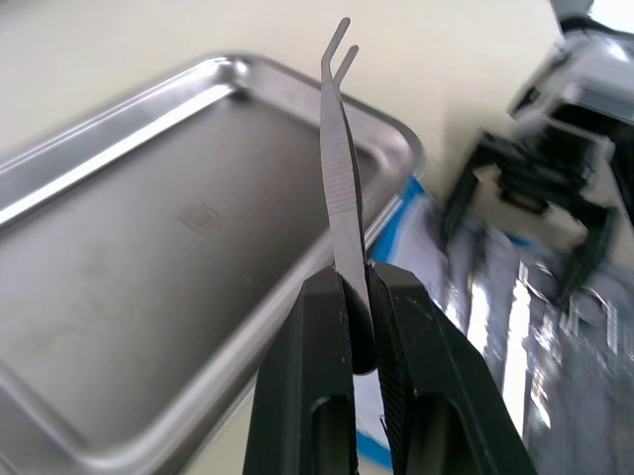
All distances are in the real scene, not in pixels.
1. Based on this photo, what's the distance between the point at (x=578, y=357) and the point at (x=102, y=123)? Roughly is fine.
36cm.
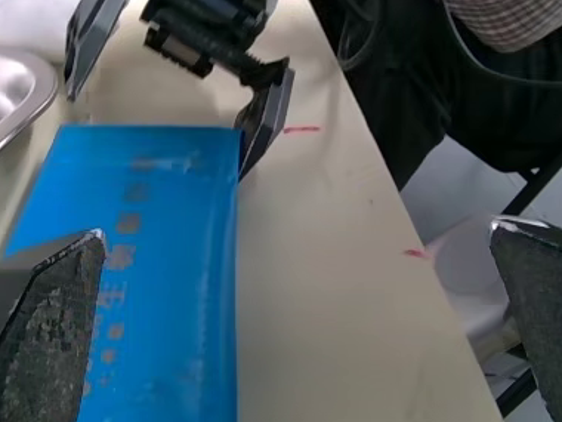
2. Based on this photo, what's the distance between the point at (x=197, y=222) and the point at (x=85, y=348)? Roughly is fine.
13cm.
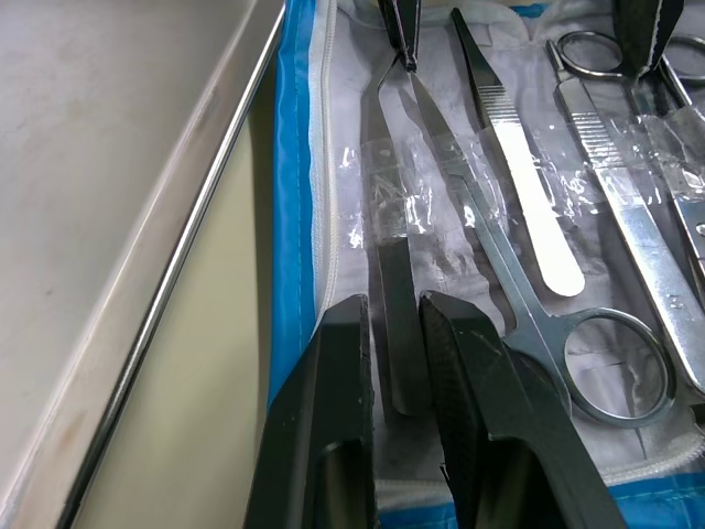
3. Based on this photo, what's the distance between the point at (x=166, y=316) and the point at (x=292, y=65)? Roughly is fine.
9cm.
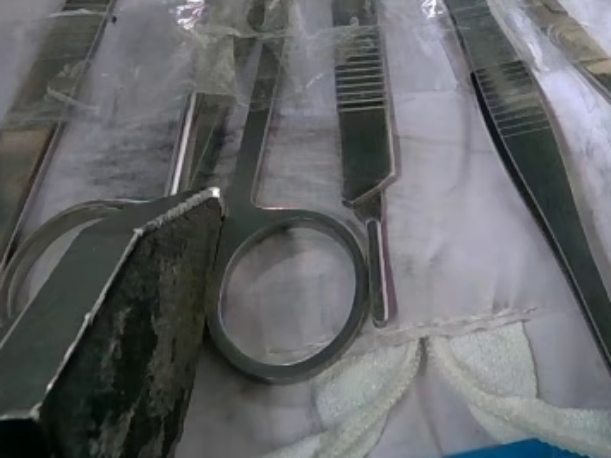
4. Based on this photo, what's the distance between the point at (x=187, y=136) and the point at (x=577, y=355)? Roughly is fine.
7cm.
